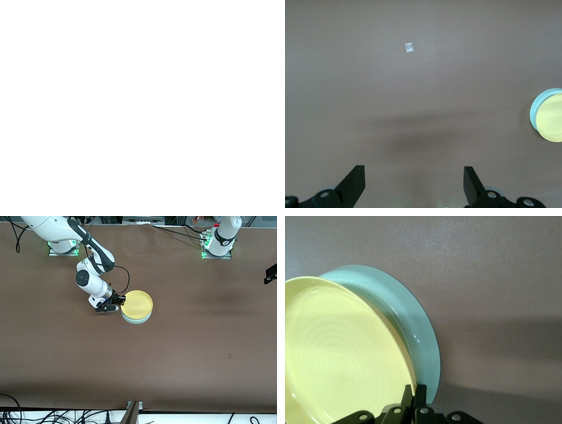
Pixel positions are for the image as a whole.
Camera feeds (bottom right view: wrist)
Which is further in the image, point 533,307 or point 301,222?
point 301,222

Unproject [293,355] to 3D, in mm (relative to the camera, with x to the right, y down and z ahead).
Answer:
(-144, 40, 217)

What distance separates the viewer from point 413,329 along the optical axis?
0.168m

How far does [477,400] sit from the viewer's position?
16.5cm

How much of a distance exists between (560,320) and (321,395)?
9.42 inches

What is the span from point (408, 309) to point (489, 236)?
8.5cm

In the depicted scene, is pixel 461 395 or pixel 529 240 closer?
pixel 529 240

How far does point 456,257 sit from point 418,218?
0.045 meters

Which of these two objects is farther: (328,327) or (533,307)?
(328,327)

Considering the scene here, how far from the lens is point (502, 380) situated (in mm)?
153

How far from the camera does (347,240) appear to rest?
19.3 centimetres

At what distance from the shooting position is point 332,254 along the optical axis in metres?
0.202

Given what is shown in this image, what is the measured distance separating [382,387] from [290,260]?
0.182 m

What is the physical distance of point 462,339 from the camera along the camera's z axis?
0.161 m

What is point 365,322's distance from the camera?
16.6cm

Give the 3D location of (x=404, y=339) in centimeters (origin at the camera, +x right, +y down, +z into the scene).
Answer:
(-1.6, 1.7, 16.4)

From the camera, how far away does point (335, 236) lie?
7.77 inches
